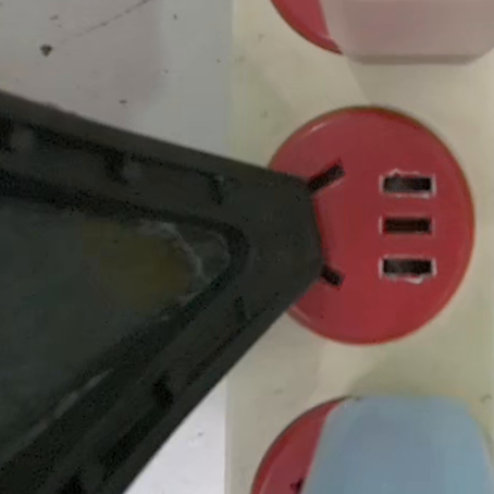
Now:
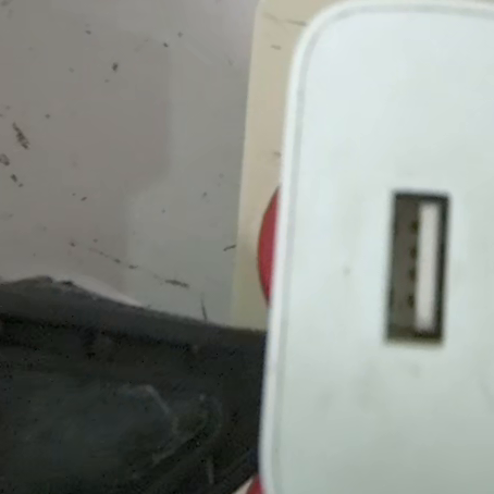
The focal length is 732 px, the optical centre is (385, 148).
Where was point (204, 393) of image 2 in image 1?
moved
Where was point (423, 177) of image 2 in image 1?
moved
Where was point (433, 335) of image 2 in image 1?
moved
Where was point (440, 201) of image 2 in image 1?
moved
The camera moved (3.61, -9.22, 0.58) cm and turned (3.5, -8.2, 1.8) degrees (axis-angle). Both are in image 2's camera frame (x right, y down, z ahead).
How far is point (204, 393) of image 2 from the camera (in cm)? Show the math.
Match in image 1: it moved, so can't triangulate
Estimated depth ≈ 11.2 cm
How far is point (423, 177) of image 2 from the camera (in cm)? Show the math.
Match in image 1: it moved, so can't triangulate
Estimated depth ≈ 6.7 cm
